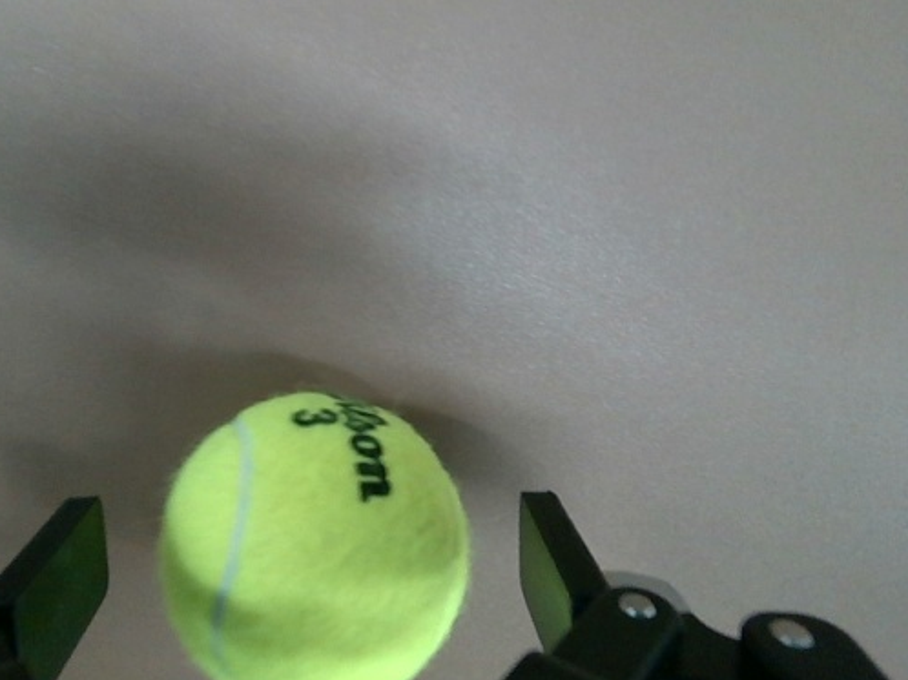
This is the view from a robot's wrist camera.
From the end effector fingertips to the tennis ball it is 1.2 inches.
